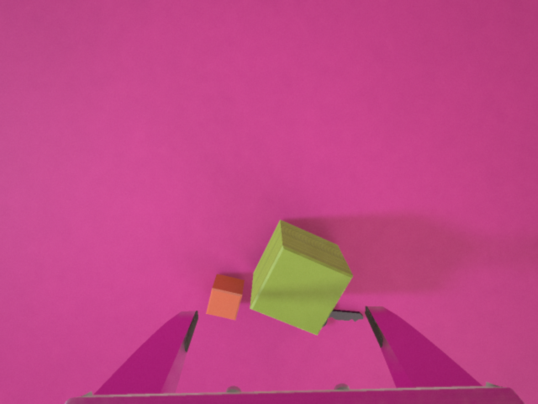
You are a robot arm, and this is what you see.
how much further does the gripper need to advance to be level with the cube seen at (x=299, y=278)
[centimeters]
1.7 centimeters.

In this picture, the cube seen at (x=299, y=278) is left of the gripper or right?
Right.

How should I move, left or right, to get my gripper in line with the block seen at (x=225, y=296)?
Left.

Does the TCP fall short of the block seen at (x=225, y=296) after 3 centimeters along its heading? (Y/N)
Y.

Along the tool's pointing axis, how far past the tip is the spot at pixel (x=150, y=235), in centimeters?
6.2 centimeters.

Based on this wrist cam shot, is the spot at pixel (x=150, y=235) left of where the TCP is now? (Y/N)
Y.

